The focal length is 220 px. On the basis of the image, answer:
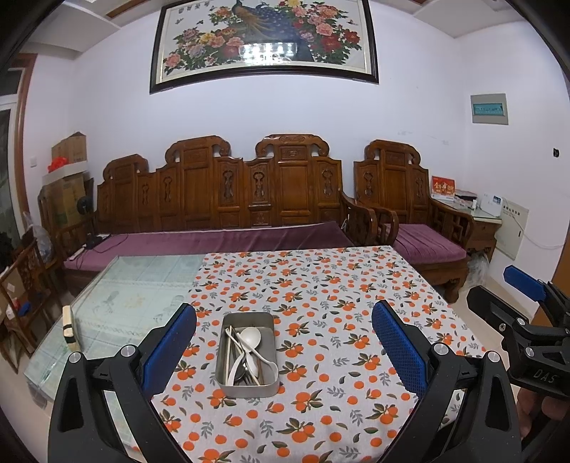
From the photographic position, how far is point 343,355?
44.4 centimetres

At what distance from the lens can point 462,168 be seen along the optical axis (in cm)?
147.8

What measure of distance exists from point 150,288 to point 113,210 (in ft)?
4.36

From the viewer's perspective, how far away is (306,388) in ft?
1.22

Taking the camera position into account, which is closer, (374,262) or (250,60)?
(374,262)

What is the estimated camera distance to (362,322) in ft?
1.76

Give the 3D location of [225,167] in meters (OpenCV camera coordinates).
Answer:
(-0.421, -0.532, 1.465)

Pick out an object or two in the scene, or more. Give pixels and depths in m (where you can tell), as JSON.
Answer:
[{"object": "rectangular metal tin", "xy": [273, 386], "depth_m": 0.342}, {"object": "small wooden block", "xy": [70, 328]}, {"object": "orange-patterned tablecloth", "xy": [338, 292], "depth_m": 0.667}, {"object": "glass-topped table", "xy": [135, 292]}, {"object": "carved wooden sofa", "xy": [221, 199], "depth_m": 1.499}]

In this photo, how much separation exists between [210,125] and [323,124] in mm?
825

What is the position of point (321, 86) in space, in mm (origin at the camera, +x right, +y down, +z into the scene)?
(269, -1148, 1300)

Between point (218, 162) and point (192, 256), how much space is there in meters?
0.85

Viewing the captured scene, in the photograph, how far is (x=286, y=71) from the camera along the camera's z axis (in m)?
1.24

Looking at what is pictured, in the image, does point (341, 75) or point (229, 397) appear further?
point (341, 75)

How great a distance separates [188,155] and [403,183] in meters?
1.67

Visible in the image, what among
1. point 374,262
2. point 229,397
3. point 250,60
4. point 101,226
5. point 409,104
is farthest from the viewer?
point 101,226

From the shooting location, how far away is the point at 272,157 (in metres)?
1.47

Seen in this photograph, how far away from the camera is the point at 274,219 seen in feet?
5.03

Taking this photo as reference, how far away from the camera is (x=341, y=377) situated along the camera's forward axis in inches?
15.30
